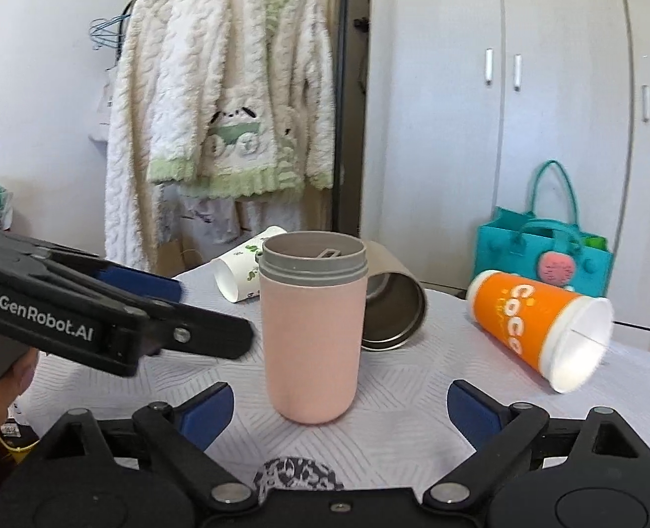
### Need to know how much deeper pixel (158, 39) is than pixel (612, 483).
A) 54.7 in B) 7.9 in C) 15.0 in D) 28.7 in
D

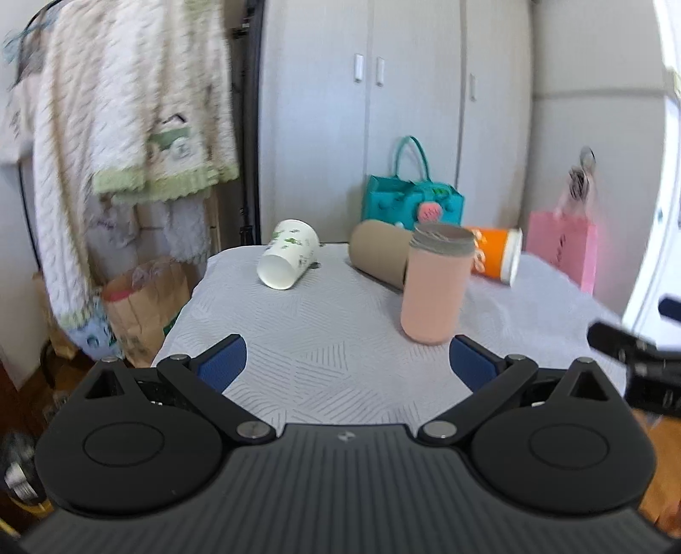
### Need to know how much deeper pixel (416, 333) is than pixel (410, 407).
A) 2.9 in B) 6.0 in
A

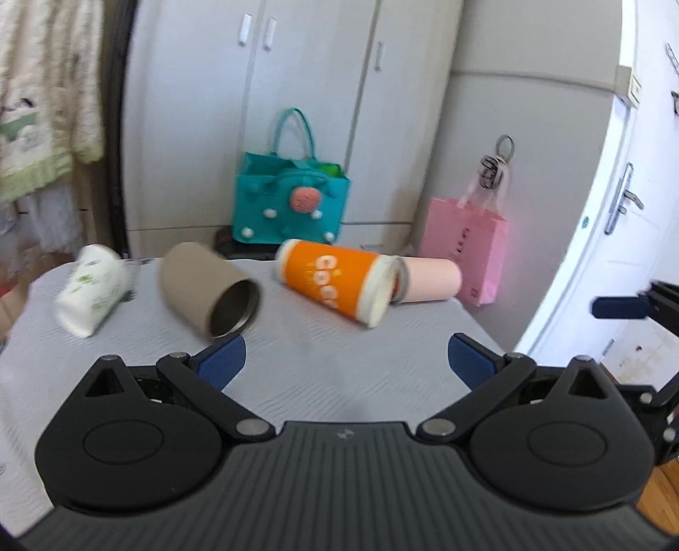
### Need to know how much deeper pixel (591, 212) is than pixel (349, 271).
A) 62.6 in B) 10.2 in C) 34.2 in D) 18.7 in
B

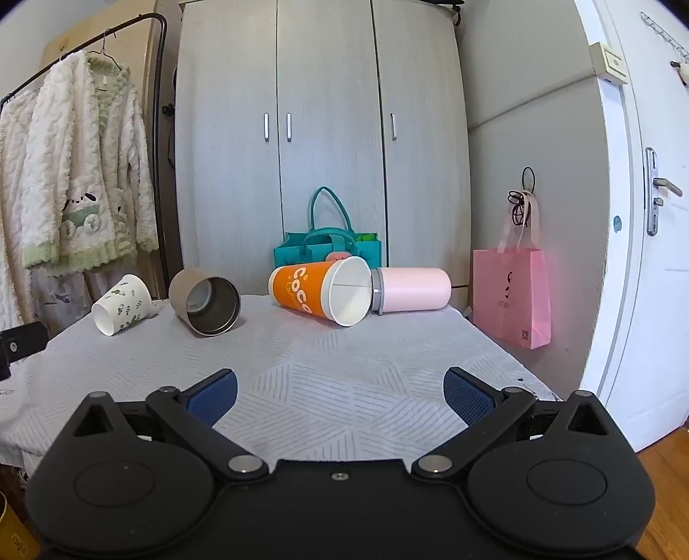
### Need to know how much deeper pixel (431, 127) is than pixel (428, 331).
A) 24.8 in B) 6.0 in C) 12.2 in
A

